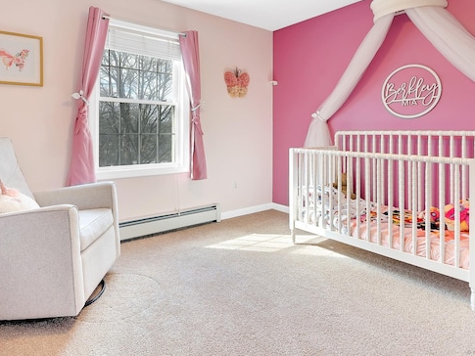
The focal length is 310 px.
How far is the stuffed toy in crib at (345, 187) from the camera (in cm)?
303.2
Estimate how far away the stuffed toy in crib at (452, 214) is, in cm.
217.3
